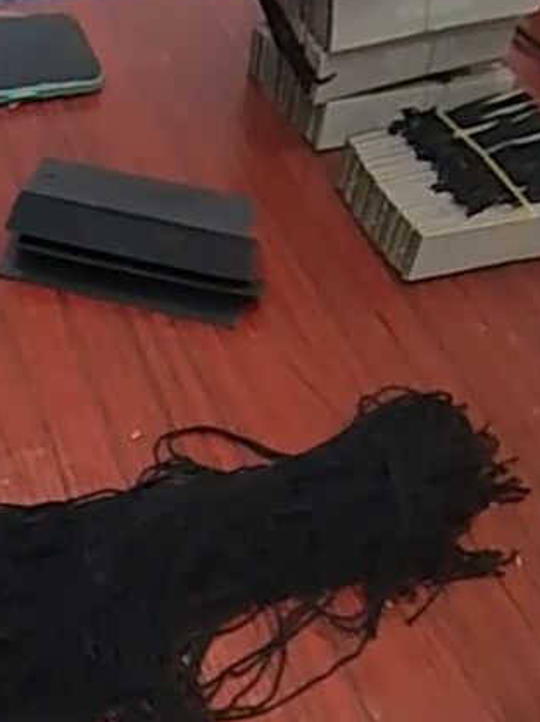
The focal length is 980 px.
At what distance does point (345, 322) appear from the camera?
50.7cm

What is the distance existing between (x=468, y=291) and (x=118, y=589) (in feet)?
0.875

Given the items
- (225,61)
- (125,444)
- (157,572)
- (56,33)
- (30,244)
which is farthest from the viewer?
(225,61)

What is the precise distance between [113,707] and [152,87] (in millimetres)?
419

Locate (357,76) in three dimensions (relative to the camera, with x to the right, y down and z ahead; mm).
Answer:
(49, -158, 575)

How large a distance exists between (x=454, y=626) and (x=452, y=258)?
0.699ft

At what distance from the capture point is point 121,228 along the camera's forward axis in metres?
0.513

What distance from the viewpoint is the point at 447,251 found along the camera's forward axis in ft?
1.743

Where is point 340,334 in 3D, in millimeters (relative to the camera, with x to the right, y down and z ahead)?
(35, -13, 501)

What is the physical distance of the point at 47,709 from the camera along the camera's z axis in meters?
0.348

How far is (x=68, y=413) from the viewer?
453 millimetres

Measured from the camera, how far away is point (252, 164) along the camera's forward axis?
0.615 m

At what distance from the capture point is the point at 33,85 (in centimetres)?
59.9

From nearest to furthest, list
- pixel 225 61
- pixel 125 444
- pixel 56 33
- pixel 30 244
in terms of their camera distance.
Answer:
pixel 125 444 → pixel 30 244 → pixel 56 33 → pixel 225 61

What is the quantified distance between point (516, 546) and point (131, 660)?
180 mm

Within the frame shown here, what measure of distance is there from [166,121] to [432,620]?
0.381 metres

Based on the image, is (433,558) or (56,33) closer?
(433,558)

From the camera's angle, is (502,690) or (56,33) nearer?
(502,690)

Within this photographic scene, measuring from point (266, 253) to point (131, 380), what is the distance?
0.352ft

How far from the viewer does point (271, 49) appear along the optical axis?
62.8 cm

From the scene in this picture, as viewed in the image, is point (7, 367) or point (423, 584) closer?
point (423, 584)

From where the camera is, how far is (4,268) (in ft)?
1.655

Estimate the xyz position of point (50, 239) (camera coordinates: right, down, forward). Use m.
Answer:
(-0.113, -0.062, 0.508)
